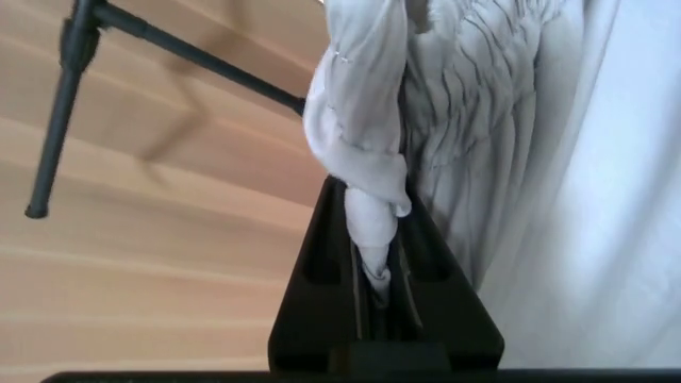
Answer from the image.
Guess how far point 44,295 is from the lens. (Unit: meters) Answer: 0.629 m.
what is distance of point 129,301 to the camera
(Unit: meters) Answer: 0.715 m.
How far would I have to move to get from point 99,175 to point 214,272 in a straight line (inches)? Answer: 12.9 in.
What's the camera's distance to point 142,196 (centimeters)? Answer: 60.3 cm.
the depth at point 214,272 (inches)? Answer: 30.8 in.
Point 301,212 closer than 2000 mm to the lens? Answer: Yes.
